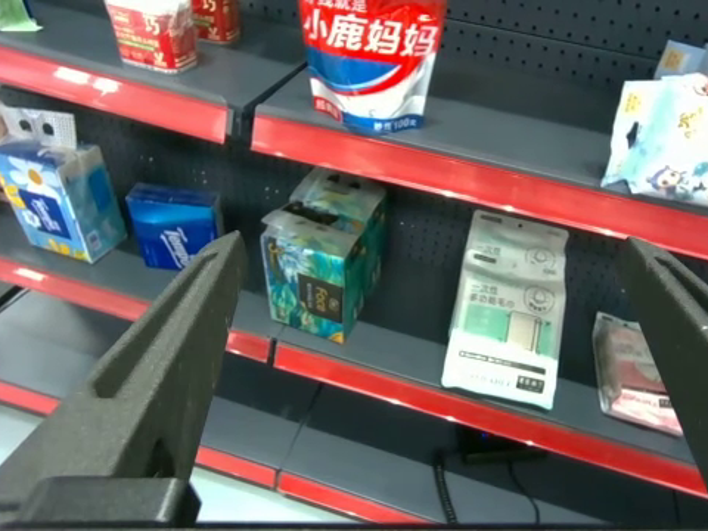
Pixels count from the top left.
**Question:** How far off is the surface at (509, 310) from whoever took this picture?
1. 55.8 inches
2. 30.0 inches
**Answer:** 2

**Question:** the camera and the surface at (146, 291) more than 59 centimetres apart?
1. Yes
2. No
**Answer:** 1

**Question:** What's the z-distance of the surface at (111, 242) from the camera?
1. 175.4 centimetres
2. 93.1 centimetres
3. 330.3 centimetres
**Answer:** 2

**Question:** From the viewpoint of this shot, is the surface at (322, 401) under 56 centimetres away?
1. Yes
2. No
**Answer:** 2

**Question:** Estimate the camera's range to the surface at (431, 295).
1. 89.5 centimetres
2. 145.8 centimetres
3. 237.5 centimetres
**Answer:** 1

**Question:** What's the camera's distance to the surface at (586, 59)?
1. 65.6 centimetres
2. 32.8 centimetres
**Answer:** 1

